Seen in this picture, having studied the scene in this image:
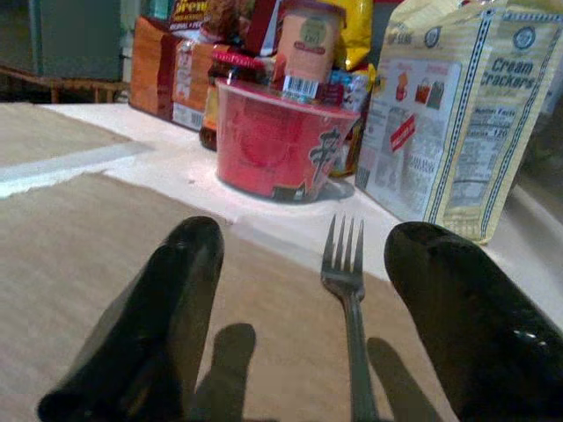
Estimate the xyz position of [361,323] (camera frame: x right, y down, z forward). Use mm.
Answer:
(40, 58, 174)

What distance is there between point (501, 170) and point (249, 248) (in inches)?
8.81

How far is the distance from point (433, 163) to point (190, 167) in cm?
21.8

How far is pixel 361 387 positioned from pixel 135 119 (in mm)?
436

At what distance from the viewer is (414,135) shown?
1.000ft

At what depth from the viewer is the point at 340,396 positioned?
132 millimetres

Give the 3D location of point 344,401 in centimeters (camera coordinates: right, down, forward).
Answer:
(2.3, 7.2, 13.0)

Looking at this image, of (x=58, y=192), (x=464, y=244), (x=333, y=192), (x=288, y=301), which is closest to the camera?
(x=464, y=244)

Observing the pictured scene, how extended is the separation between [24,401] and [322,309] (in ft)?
0.399

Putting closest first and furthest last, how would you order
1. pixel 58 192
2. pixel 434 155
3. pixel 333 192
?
1. pixel 58 192
2. pixel 434 155
3. pixel 333 192

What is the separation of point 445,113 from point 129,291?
0.273m

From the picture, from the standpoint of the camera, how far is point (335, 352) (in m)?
0.152

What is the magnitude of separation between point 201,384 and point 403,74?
0.990ft

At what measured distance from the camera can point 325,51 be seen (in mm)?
306

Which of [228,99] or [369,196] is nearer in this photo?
[228,99]

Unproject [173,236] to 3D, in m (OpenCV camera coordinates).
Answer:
(-0.027, 0.007, 0.087)

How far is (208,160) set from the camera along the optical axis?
14.66 inches

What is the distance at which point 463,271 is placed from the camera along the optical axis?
7.2 cm

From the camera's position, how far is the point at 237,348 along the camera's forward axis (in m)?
0.142

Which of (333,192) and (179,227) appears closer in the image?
(179,227)

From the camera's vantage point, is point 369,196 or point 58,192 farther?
point 369,196

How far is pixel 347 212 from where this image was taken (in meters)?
0.323

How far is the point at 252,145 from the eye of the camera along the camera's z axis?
0.287m
